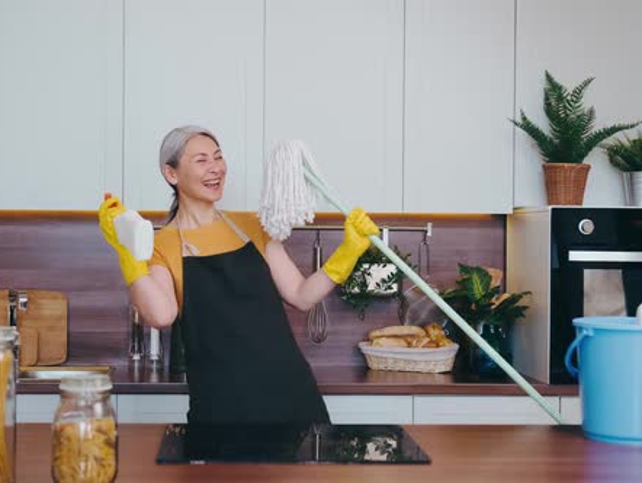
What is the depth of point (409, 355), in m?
3.10
